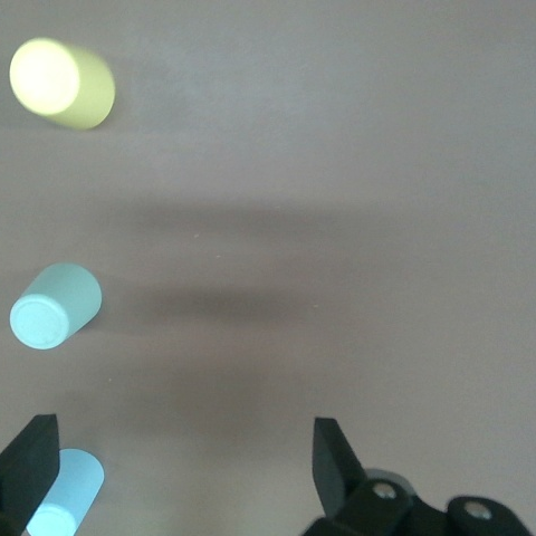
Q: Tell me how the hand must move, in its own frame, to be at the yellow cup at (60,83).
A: left 11.4 centimetres; up 18.6 centimetres; forward 20.2 centimetres
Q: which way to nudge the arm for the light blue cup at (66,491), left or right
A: left
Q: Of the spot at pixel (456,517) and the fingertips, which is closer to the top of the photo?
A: the fingertips
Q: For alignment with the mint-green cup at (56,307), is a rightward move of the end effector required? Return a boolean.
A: false
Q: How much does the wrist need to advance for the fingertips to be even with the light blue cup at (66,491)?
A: approximately 29.3 centimetres
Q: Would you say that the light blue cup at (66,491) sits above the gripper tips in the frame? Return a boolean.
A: false
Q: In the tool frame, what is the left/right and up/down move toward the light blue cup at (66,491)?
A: left 15.8 centimetres; down 22.4 centimetres
